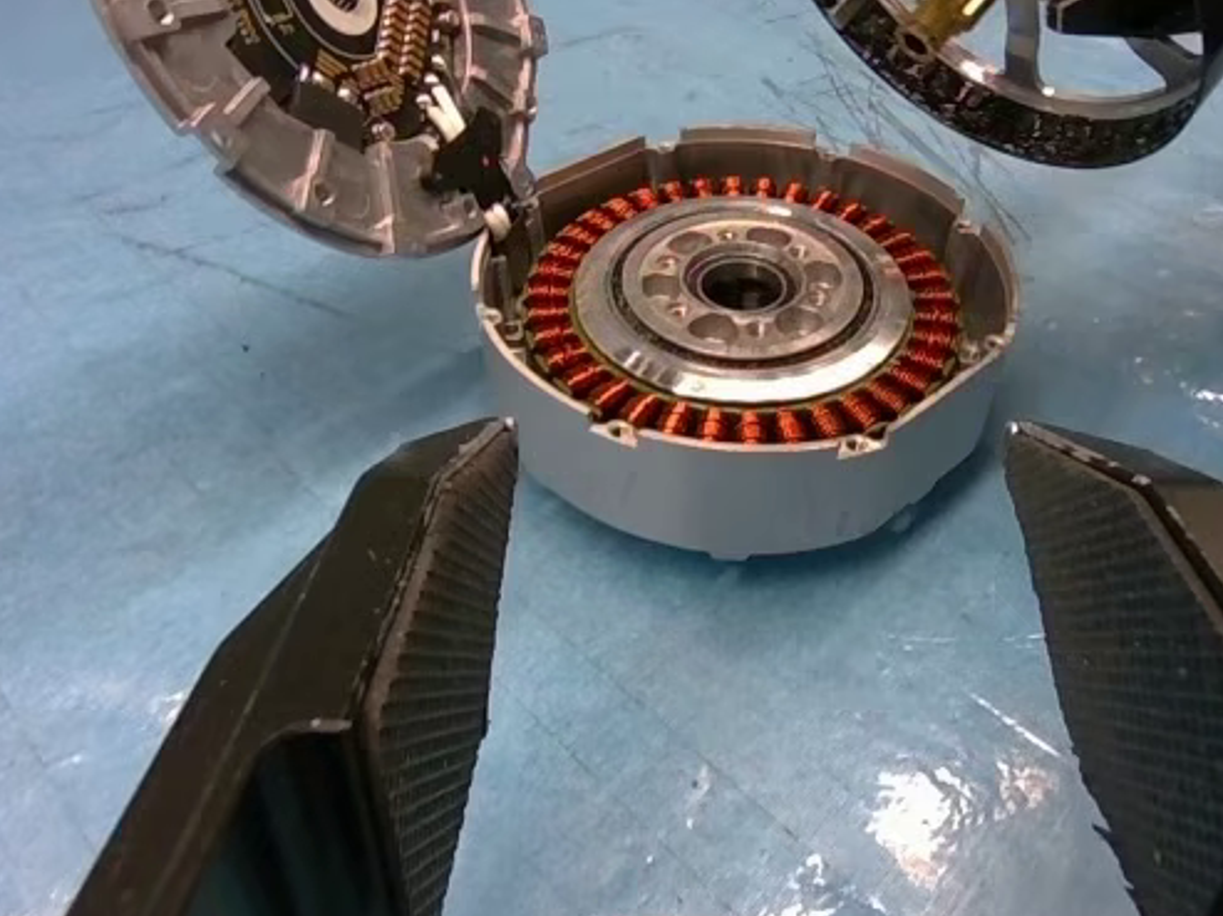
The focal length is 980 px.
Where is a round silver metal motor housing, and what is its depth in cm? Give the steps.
Location: (718, 500)
Opposite edges: (484, 342), (1008, 342)
Apparent size = 1008 - 484 = 524 px
Real size ≈ 8.4 cm
Depth = focal length × real size / apparent size = 980 × 8.4 / 524 = 15.7 cm
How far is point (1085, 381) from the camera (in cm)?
20.2
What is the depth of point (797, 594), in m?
0.16
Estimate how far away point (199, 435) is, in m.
0.18
